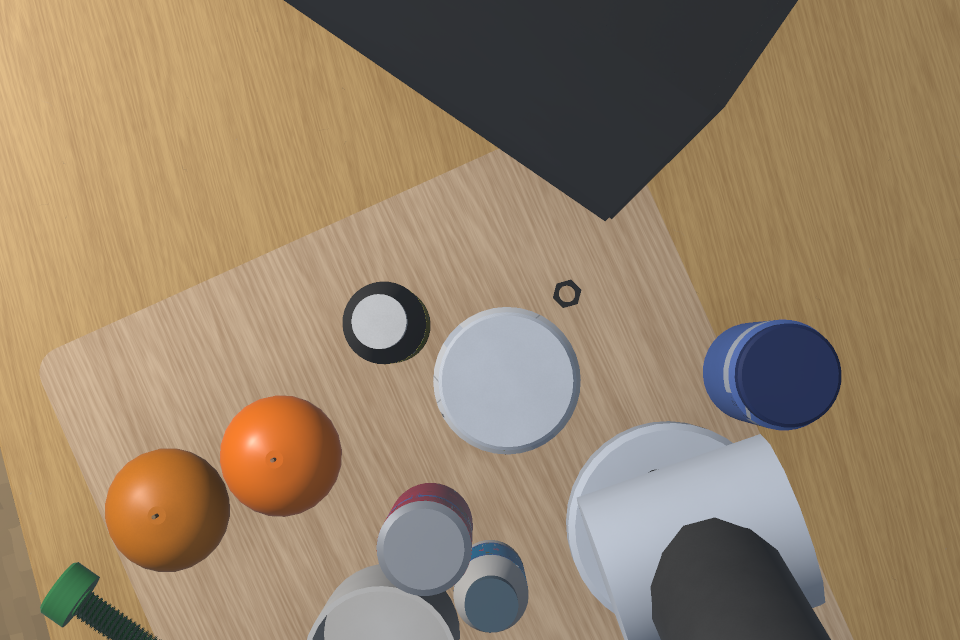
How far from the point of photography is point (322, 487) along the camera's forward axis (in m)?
1.015

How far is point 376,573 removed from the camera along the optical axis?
1020 millimetres

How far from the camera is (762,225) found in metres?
1.070

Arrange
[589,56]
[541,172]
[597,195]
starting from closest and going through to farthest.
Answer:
[589,56] < [597,195] < [541,172]

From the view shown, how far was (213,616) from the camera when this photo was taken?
3.493 feet

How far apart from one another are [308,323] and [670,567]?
0.324 metres

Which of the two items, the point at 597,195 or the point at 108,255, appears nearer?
the point at 597,195

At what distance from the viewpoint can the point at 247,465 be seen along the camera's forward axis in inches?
39.39

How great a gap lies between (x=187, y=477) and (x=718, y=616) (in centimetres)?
36.1

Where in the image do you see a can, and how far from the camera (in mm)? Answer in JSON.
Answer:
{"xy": [426, 540], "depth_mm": 932}

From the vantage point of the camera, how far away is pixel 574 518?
1.031 metres

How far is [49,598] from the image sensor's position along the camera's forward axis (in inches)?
40.45

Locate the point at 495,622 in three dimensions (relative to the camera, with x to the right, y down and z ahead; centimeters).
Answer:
(0.9, 16.8, 93.5)

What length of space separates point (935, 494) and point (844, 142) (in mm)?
231

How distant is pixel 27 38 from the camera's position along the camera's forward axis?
42.21 inches

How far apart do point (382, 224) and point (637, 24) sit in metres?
0.509

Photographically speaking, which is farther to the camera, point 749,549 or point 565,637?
point 565,637

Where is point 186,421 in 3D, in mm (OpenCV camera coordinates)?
(-186, 64, 1067)
